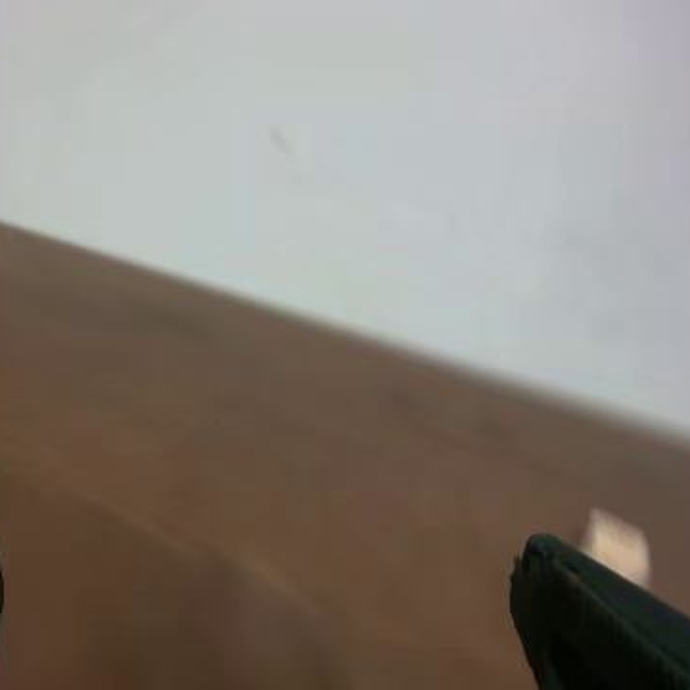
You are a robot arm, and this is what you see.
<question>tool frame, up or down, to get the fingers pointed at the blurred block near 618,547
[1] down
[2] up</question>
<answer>[1] down</answer>
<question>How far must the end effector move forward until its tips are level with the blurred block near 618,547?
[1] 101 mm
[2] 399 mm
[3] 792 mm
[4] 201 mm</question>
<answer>[4] 201 mm</answer>
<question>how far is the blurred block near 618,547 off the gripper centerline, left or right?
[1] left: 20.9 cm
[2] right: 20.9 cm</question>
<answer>[2] right: 20.9 cm</answer>
